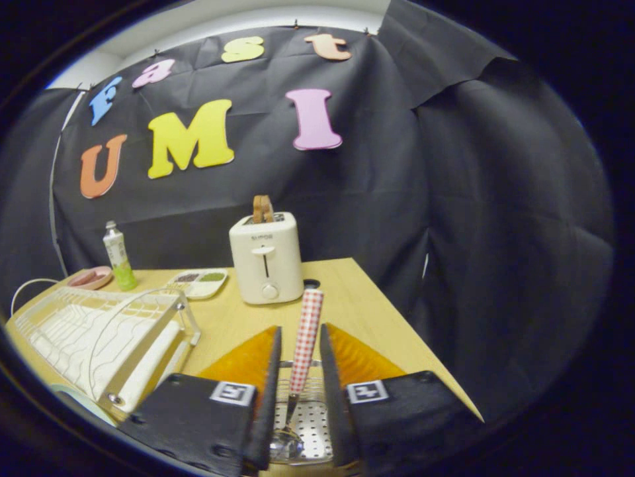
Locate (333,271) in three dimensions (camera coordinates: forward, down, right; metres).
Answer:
(0.547, 0.099, 0.043)

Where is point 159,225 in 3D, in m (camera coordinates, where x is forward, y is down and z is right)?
(0.625, -0.060, -0.579)

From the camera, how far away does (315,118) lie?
25.43 inches

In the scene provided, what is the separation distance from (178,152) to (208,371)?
2.676 ft

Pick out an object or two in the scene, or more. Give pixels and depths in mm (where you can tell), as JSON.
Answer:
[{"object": "perforated metal basket", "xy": [311, 424]}, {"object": "wooden worktop", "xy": [375, 312], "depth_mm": 337}, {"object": "white wire dish rack", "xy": [104, 331]}, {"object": "metal spoon", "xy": [306, 338], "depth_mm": 111}, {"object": "cream toaster", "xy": [265, 258], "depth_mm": 357}]

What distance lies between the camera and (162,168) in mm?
591

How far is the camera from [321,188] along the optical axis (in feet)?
2.289

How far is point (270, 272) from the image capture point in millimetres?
363

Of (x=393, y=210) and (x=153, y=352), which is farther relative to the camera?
(x=393, y=210)

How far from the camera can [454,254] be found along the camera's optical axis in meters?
0.598

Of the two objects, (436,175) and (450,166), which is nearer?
(450,166)

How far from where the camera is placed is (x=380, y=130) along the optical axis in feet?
2.245

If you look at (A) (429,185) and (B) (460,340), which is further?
(A) (429,185)

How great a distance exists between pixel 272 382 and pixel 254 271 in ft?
0.996

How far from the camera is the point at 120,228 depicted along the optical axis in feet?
1.916

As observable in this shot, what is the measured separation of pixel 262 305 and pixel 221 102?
80.6 cm

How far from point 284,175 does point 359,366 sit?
676 mm

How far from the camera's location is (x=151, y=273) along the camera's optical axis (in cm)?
55.3
